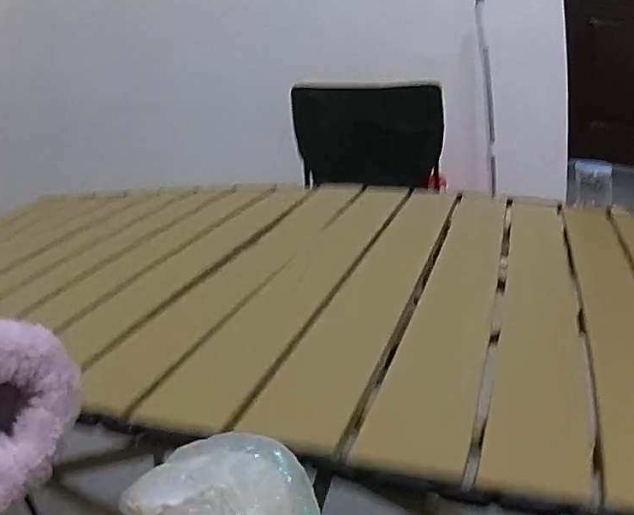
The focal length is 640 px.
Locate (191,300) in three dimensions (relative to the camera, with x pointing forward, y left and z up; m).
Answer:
(0.477, 0.095, -0.032)

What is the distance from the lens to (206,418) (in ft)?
1.023

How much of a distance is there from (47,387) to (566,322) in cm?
34.4

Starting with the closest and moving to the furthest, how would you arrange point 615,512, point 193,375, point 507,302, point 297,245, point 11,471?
1. point 11,471
2. point 615,512
3. point 193,375
4. point 507,302
5. point 297,245

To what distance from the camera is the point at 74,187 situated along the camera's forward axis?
7.873 ft

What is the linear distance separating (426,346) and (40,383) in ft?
0.838

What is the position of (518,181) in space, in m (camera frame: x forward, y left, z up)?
(1.882, -0.616, 0.254)

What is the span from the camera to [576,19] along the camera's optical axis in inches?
143.47

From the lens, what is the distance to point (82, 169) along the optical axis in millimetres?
2359

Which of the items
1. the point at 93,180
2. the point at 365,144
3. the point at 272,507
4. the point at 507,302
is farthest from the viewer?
the point at 93,180

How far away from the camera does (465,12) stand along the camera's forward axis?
1.776 metres

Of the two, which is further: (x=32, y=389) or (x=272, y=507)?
(x=32, y=389)

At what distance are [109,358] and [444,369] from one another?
0.682 ft

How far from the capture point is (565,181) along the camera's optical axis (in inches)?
72.49

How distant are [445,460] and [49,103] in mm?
2421

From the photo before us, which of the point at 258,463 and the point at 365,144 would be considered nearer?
the point at 258,463

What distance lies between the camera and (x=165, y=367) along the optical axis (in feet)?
1.213

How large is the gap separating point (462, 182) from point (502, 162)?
144 mm

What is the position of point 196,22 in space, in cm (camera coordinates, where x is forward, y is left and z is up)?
(203.7, 37.0, 81.4)

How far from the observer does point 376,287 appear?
18.92 inches

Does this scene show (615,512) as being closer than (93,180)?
Yes

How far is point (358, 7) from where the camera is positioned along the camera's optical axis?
1866mm

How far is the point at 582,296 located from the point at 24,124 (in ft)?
7.973
